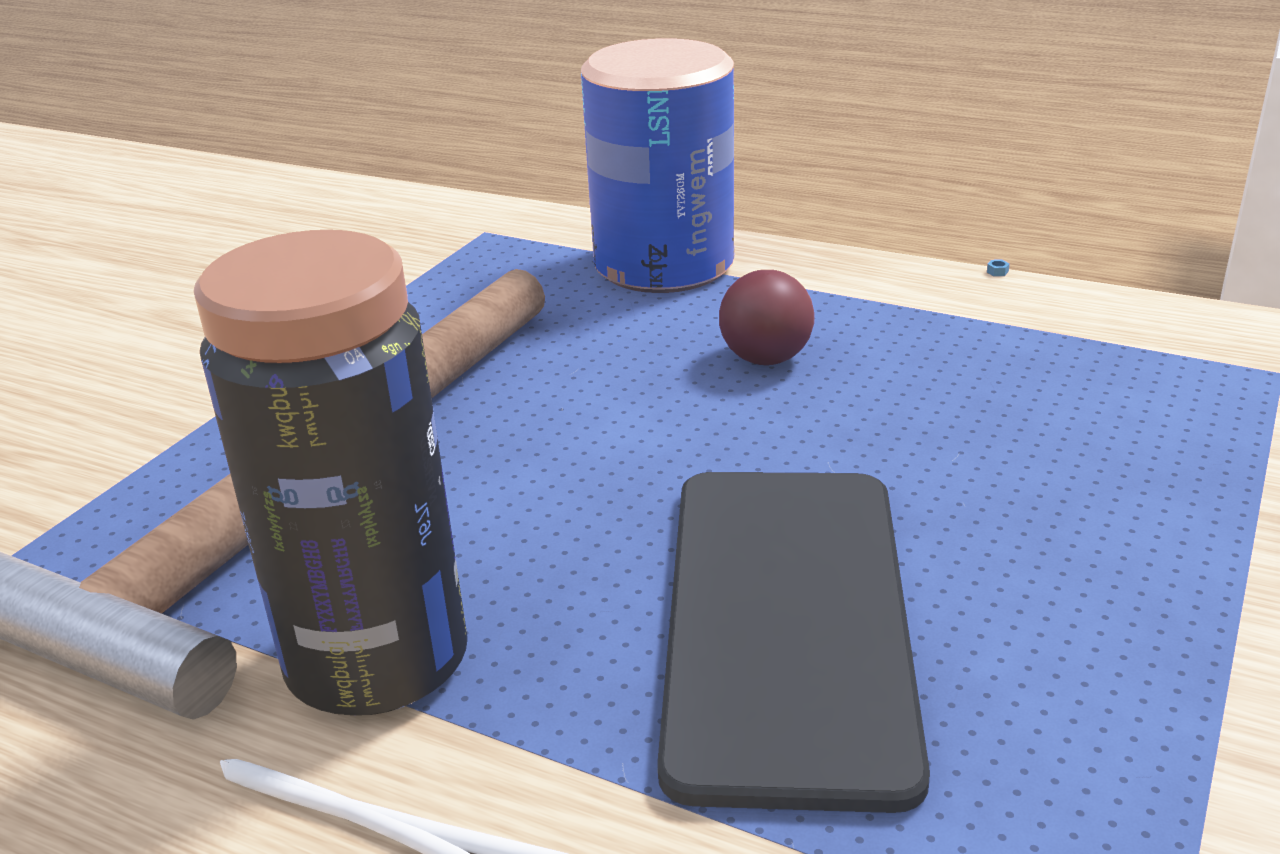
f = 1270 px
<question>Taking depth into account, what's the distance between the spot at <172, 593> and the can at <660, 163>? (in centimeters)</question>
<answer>around 30.0 cm</answer>
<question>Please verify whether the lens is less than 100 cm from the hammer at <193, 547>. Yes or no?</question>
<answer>yes</answer>
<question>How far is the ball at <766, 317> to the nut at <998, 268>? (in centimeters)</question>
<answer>around 16.0 cm</answer>
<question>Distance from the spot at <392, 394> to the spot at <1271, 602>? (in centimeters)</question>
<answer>around 29.9 cm</answer>
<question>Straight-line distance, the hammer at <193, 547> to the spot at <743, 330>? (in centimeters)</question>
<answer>around 24.4 cm</answer>
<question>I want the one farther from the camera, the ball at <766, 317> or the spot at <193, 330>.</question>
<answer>the spot at <193, 330></answer>
